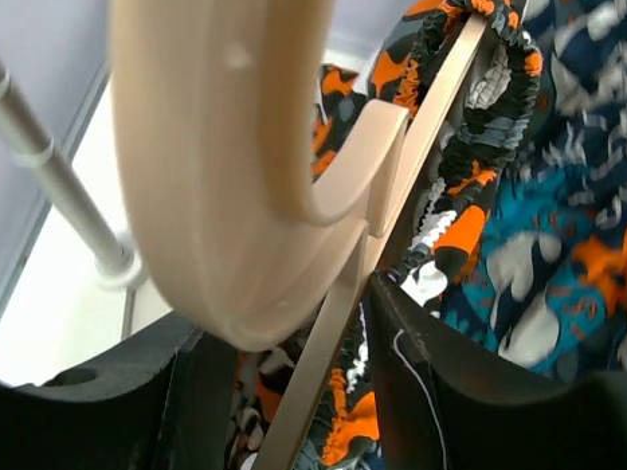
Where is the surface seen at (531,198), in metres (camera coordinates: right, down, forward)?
(0.140, -0.024, 0.335)

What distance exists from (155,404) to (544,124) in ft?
0.996

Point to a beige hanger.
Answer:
(230, 90)

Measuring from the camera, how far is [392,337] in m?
0.096

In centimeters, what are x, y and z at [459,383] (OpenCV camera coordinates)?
(2.0, 2.0, 7.2)

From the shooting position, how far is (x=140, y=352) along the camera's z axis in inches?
3.46

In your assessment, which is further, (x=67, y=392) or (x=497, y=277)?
(x=497, y=277)

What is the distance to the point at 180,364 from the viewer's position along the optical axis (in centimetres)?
8.3

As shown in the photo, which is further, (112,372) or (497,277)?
(497,277)

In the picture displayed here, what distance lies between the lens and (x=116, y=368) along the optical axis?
8.0 cm

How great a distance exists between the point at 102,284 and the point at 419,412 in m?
0.482

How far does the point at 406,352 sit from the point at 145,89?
60 mm

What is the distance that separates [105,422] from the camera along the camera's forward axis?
0.052m

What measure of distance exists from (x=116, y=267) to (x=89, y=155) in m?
0.150

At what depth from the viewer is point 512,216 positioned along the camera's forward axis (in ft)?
1.171

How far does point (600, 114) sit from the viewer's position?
0.269 meters

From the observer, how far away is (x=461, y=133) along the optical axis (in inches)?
8.31

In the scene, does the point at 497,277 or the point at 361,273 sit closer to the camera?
the point at 361,273
